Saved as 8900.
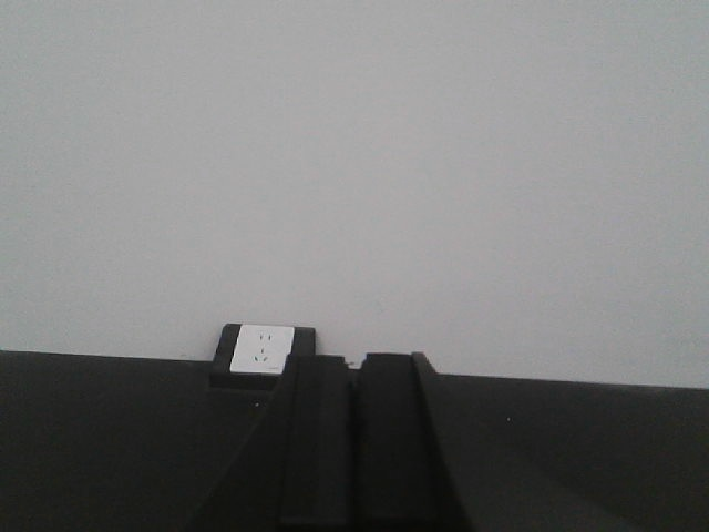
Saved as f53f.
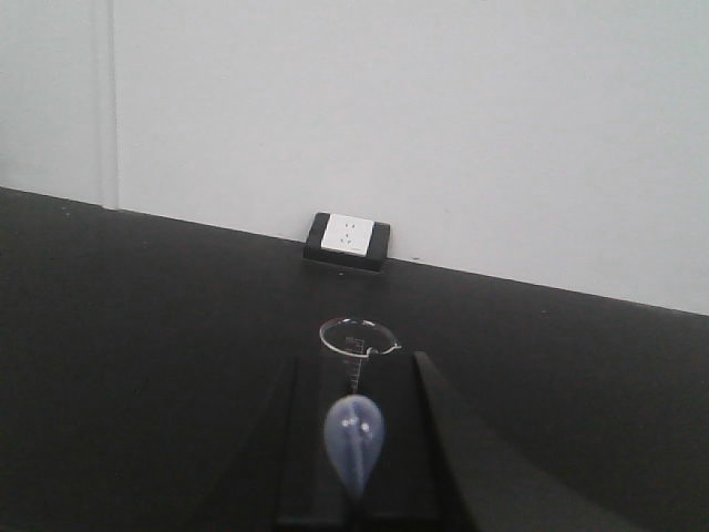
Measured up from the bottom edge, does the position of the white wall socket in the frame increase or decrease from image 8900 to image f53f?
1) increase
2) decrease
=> 1
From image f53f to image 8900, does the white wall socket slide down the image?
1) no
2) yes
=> 2
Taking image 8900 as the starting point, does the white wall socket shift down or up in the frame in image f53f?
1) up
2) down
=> 1
